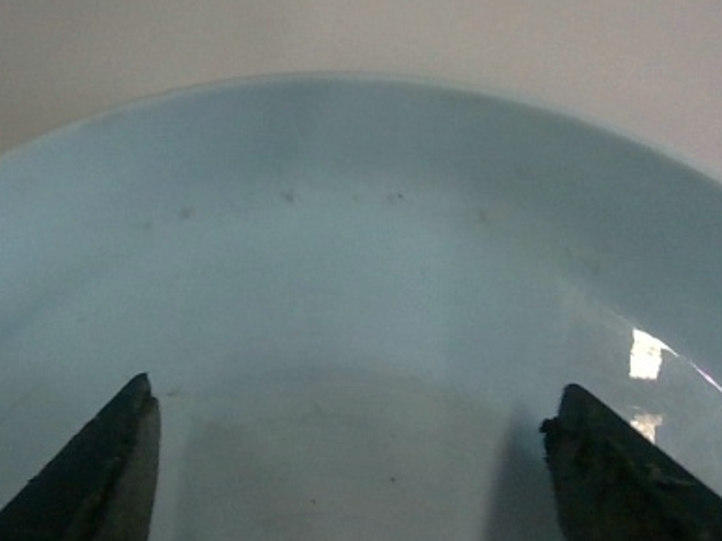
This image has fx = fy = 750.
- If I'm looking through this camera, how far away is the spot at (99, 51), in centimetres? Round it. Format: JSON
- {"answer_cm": 13}
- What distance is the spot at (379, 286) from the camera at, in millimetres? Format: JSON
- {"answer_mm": 115}
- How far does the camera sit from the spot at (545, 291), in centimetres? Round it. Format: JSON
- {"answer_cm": 12}
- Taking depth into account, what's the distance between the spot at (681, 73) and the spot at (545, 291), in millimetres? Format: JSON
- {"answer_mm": 53}
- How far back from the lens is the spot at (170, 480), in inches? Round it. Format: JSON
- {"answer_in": 4}
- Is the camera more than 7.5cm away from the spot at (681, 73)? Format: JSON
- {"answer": true}
